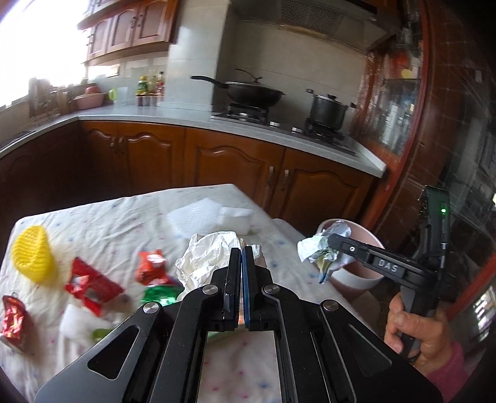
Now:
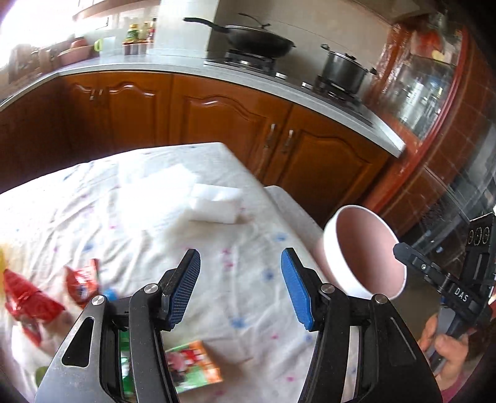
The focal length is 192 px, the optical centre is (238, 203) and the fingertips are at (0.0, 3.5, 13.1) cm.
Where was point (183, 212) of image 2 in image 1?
[214, 226]
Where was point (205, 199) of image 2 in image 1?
[229, 215]
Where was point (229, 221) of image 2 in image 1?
[244, 233]
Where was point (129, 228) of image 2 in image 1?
[175, 239]
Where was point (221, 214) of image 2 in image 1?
[238, 226]
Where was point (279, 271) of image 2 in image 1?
[281, 262]
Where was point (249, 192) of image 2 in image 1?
[256, 216]
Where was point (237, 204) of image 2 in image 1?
[249, 220]
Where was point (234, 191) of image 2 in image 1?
[248, 210]
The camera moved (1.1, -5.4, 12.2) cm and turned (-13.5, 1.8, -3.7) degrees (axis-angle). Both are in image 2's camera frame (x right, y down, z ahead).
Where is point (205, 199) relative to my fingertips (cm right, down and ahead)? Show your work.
Same point in image 1: (229, 215)
Lens distortion: small
Corrected for the turn = (229, 215) rotated by (13.5, -1.8, 3.7) degrees = (223, 169)
Parallax in y = 169 − 199 = -30 px
Pixels from centre = 169 − 203 = -34 px
Depth = (focal length × move down − pixels from centre × move ahead) ÷ parallax = (192 × (-5.4) − (-34) × 12.2) ÷ (-30) = (-1036.8 − (-414.8)) ÷ (-30) = -622 ÷ (-30) = 20.7 cm
Right of the camera = (x − centre x) × depth ÷ focal length = (205 − 238) × 20.7 ÷ 192 = -3.6 cm
Down from the camera = (y − centre y) × depth ÷ focal length = (199 − 203) × 20.7 ÷ 192 = -0.4 cm
From the fingertips = (right, down, depth) − fingertips = (-3.6, -0.4, 20.7) − (0.0, 3.5, 13.1) = (-3.6, -3.9, 7.6) cm
Between the fingers? no
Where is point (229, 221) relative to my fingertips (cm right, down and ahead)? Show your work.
Same point in image 1: (244, 233)
Lens distortion: small
Corrected for the turn = (244, 233) rotated by (13.5, -1.8, 3.7) degrees = (237, 188)
Parallax in y = 188 − 221 = -33 px
Pixels from centre = 188 − 203 = -15 px
Depth = (focal length × move down − pixels from centre × move ahead) ÷ parallax = (192 × (-5.4) − (-15) × 12.2) ÷ (-33) = (-1036.8 − (-183)) ÷ (-33) = -853.8 ÷ (-33) = 25.9 cm
Right of the camera = (x − centre x) × depth ÷ focal length = (229 − 238) × 25.9 ÷ 192 = -1.2 cm
Down from the camera = (y − centre y) × depth ÷ focal length = (221 − 203) × 25.9 ÷ 192 = 2.4 cm
From the fingertips = (right, down, depth) − fingertips = (-1.2, 2.4, 25.9) − (0.0, 3.5, 13.1) = (-1.2, -1.1, 12.8) cm
Between the fingers? no
